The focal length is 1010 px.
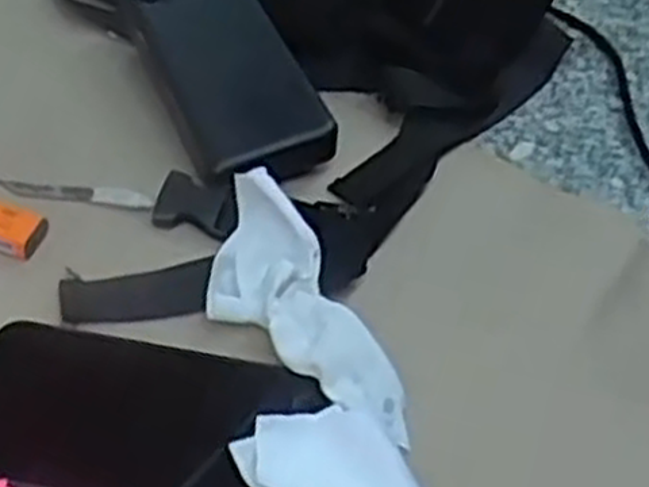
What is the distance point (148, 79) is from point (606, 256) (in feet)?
0.840

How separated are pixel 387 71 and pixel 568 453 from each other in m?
0.229

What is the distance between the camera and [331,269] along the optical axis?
483 mm

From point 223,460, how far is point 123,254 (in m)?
0.124

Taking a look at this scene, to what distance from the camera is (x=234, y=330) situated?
45.2 cm

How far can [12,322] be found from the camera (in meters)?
0.430

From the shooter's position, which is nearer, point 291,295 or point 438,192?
point 291,295

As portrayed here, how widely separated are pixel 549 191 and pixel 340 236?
0.133m

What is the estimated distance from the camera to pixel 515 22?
0.610 m

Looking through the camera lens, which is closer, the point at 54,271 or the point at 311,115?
the point at 54,271

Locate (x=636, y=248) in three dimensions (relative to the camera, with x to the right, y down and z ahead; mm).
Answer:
(147, 1, 528)

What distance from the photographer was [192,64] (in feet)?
1.831

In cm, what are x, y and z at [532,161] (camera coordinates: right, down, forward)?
(10.9, -4.5, 57.5)

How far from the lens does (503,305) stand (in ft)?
1.654

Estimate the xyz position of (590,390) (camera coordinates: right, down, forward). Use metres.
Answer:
(0.112, 0.063, 0.475)

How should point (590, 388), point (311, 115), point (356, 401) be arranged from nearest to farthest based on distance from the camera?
point (356, 401) < point (590, 388) < point (311, 115)

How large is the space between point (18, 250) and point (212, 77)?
5.98 inches

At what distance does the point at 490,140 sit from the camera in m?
0.581

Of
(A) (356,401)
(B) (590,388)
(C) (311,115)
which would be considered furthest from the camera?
(C) (311,115)

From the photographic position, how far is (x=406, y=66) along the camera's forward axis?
58.1cm

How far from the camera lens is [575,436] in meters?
0.467

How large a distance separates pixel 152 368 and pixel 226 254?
66mm

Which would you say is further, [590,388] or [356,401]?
[590,388]
